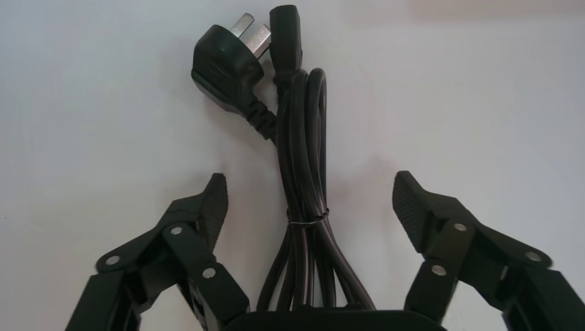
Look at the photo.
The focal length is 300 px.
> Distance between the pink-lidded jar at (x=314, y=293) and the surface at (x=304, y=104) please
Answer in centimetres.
This photo doesn't show any pink-lidded jar.
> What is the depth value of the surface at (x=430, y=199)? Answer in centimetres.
12.2 cm.
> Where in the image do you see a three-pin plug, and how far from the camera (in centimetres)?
(x=227, y=65), 14.7 cm
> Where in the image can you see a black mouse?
I can't spot any black mouse.
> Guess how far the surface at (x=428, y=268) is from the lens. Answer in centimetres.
8.4 cm.
